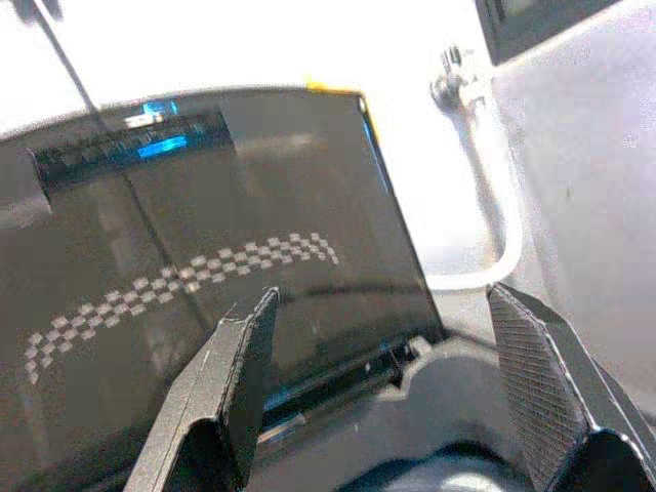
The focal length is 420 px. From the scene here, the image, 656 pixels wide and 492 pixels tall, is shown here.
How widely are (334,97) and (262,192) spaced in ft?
0.39

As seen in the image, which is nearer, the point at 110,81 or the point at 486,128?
the point at 110,81

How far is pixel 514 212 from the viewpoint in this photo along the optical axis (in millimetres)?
567

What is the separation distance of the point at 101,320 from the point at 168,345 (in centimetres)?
5.8

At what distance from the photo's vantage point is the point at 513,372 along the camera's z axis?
9.7 centimetres

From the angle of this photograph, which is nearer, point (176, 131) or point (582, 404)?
point (582, 404)

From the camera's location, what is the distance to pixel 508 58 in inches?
26.19

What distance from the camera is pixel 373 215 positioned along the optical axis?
42.1 cm

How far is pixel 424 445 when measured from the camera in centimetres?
41.0

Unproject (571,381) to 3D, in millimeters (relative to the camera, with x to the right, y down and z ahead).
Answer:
(42, 24, 72)

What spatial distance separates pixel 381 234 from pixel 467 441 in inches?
8.55

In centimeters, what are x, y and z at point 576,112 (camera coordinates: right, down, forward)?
(35.1, -18.7, 59.0)

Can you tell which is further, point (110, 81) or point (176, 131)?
point (110, 81)

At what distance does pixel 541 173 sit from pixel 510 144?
0.235 feet

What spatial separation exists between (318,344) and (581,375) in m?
0.35

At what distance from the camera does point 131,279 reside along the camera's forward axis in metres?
0.34

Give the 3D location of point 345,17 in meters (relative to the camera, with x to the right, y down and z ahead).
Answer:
(0.023, -0.327, 0.602)

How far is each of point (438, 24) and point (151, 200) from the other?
53.7cm

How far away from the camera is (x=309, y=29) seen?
0.58 m

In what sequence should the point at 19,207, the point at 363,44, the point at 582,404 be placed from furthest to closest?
the point at 363,44 > the point at 19,207 > the point at 582,404

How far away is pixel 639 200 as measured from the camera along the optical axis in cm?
55.6

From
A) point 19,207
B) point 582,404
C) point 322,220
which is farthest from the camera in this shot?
point 322,220

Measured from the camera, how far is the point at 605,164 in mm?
579
